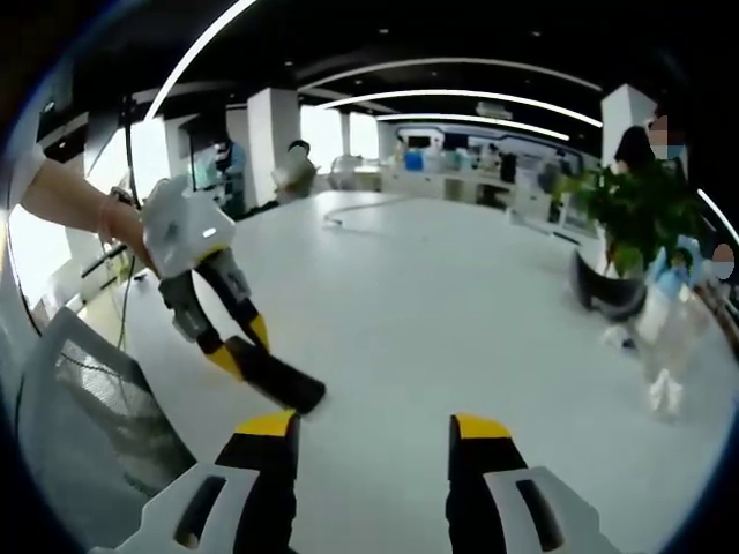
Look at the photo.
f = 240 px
**distance from point <275, 397> to point <530, 178>? (Unit: m) A rough figure will do.**
3.3

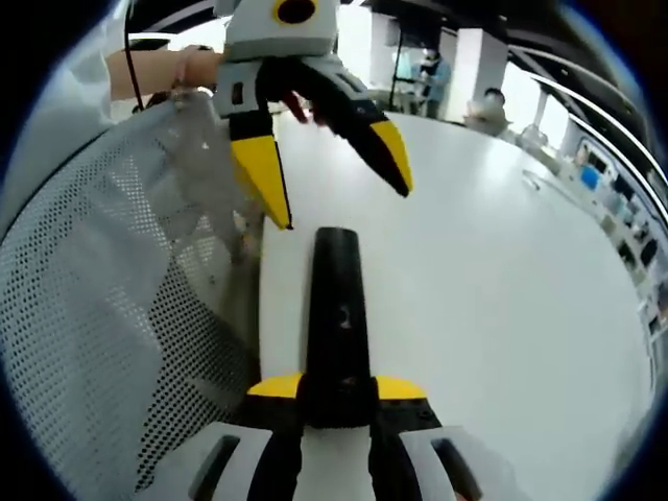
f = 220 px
**distance from point <518, 263> to point <300, 163>? (Unit: m) A rough figure will do.**
0.3

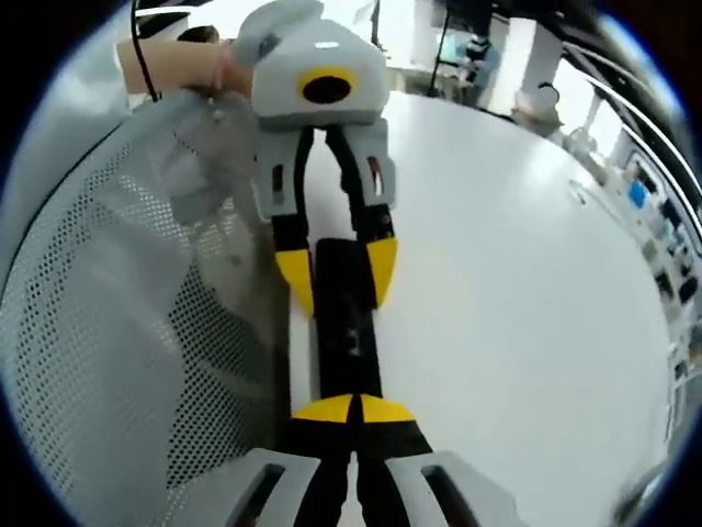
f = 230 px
**distance from point <434, 199> to point <377, 337>? (Unit: m) A rough figure will do.**
0.2

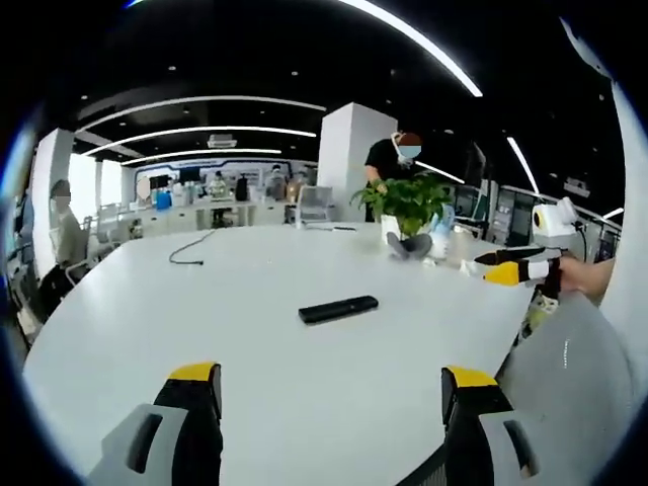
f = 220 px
**distance from point <414, 234> to point <256, 359>? (Unit: m) A rough figure will do.**
0.7

